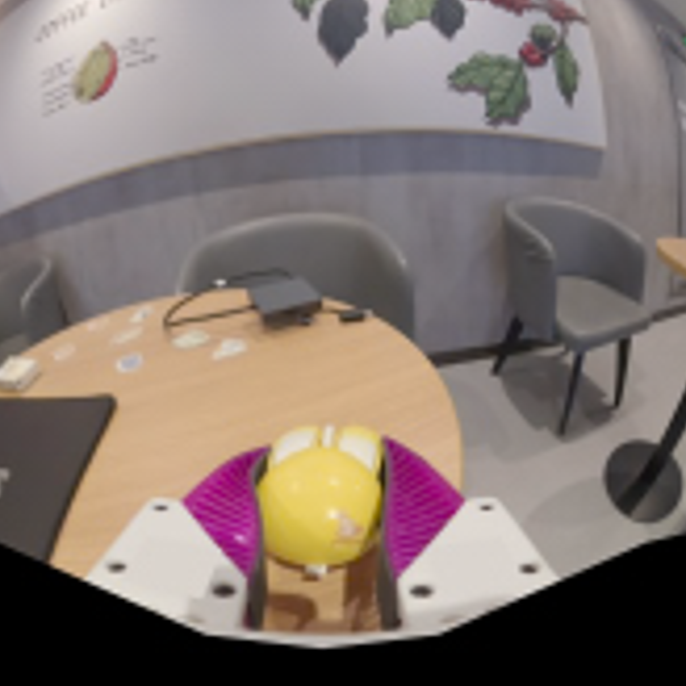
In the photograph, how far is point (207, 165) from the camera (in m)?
1.158

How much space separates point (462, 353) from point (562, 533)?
3.424 feet

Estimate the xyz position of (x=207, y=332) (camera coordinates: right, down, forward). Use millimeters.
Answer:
(-157, -11, 405)

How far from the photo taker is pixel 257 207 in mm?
1273

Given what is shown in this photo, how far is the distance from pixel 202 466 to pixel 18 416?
22.8 centimetres

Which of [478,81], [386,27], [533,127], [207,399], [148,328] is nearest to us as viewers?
[207,399]

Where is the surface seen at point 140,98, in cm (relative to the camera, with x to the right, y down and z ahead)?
(-73.0, -87.9, 94.8)

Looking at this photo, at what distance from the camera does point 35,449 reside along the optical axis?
0.215 metres

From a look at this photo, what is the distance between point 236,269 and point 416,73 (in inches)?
37.61

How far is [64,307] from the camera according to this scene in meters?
1.360

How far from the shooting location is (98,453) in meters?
0.231

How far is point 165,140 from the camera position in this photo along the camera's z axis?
41.74 inches

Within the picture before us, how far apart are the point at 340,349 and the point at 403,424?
12.2 cm

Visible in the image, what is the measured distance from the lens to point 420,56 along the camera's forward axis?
39.19 inches

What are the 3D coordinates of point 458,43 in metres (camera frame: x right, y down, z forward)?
(0.456, -1.100, 0.967)

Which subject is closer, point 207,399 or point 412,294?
point 207,399

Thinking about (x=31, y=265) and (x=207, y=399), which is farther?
(x=31, y=265)

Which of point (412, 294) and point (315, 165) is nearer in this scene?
point (412, 294)

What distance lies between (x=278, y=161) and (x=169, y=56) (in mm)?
605

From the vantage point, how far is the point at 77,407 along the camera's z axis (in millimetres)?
270

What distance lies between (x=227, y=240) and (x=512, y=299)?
3.587 feet

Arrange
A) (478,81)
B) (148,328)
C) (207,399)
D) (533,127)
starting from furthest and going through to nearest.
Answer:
1. (533,127)
2. (478,81)
3. (148,328)
4. (207,399)

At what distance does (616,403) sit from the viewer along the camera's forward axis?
134.0cm
